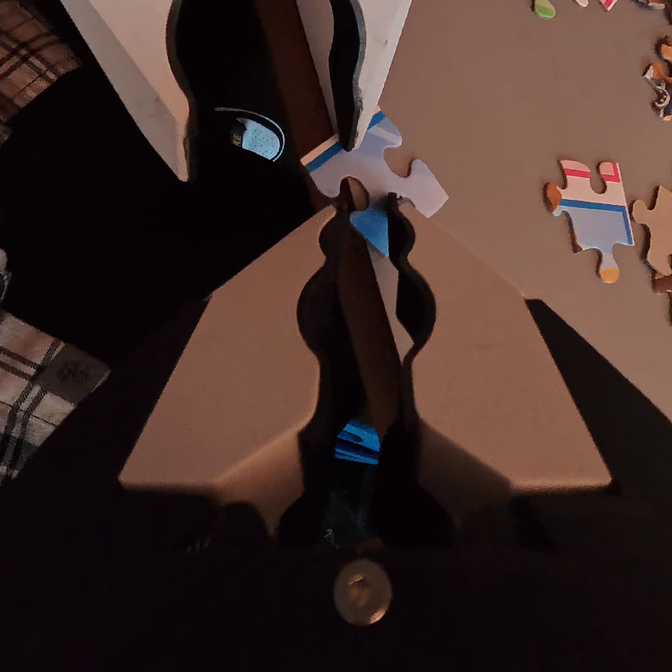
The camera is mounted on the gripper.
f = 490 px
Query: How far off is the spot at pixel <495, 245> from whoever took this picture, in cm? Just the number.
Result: 16.2
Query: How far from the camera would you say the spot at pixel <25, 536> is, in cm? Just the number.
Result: 6.4
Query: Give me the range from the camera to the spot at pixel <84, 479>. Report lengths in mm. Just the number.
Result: 70
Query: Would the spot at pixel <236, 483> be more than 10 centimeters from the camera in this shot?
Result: No.
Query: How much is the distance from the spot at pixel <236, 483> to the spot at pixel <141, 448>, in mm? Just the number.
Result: 15
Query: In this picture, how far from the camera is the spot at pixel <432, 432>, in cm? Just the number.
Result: 7.2
